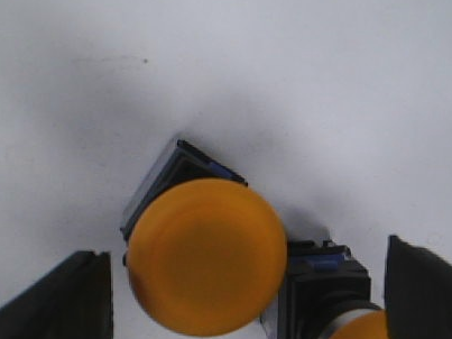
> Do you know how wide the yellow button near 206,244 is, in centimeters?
4 centimeters
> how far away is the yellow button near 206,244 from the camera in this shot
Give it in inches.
5 inches
